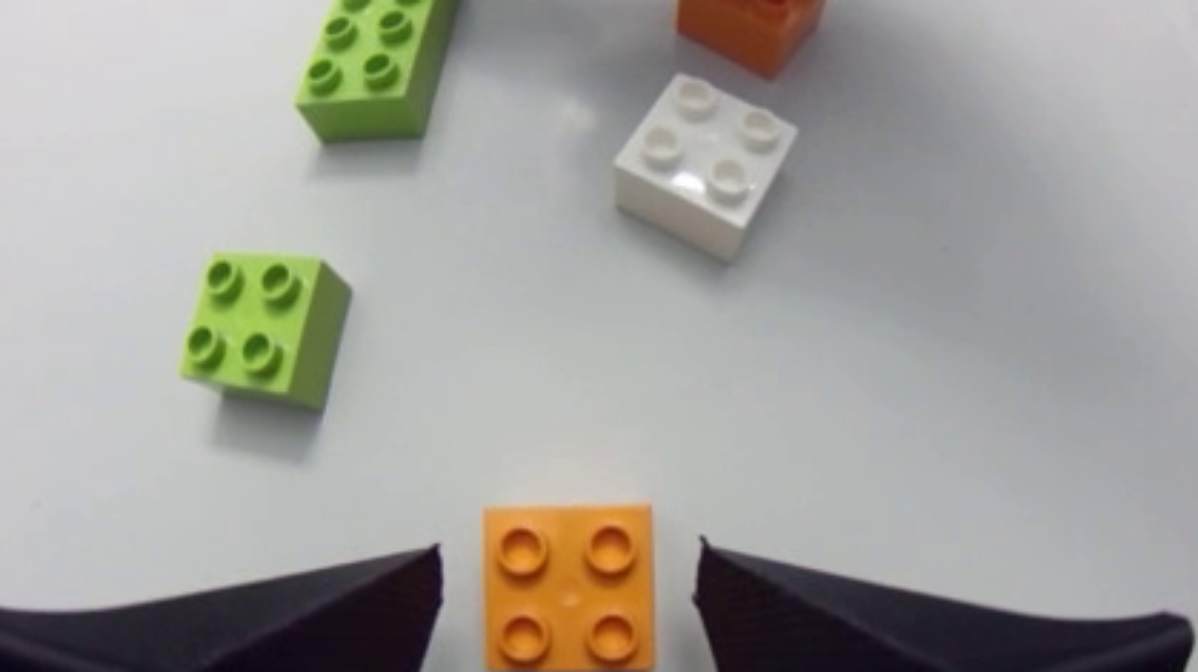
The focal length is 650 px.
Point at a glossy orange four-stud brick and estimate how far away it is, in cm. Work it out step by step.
Pixel: (567, 590)
Opposite edges: (484, 589), (653, 589)
Span in pixels = 653 - 484 = 169 px
Actual span ≈ 3.1 cm
Distance from the camera = focal length · actual span / span in pixels = 650 · 3.1 / 169 = 11.9 cm
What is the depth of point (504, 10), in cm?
16.9
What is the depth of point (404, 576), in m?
0.111
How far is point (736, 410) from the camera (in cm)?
13.8
